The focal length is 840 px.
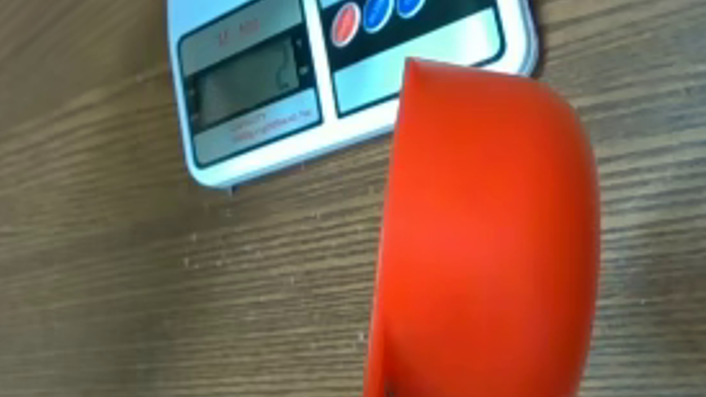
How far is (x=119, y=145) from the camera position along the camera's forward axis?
0.396 meters

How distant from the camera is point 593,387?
237mm

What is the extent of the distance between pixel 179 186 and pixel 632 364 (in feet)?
0.691

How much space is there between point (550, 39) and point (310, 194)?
10.7 centimetres

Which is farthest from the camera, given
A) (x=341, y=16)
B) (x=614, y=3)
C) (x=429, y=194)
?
(x=341, y=16)

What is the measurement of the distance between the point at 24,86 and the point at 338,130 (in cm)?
24.6

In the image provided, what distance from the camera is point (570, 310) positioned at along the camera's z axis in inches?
3.86

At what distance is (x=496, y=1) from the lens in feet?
0.835

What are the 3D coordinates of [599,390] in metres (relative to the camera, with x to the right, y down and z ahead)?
(0.070, 0.054, 0.236)

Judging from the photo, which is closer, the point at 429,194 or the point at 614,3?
the point at 429,194

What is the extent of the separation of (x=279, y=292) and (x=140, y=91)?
5.26 inches

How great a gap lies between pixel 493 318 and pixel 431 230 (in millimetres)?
12

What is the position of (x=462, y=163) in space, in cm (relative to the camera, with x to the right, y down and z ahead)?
(1.3, -0.4, 9.7)

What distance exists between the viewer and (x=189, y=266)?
1.160ft

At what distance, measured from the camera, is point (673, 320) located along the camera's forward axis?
0.225 metres

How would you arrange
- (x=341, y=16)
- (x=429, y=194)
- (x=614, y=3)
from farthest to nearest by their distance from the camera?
(x=341, y=16) > (x=614, y=3) > (x=429, y=194)

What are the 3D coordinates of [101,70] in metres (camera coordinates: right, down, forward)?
(-0.123, -0.063, 0.416)

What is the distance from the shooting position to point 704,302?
0.724ft

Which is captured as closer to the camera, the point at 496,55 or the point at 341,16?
the point at 496,55

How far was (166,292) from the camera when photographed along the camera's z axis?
14.22 inches

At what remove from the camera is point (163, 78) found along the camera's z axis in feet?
1.256

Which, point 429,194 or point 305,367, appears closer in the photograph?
point 429,194

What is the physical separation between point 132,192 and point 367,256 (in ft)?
0.462
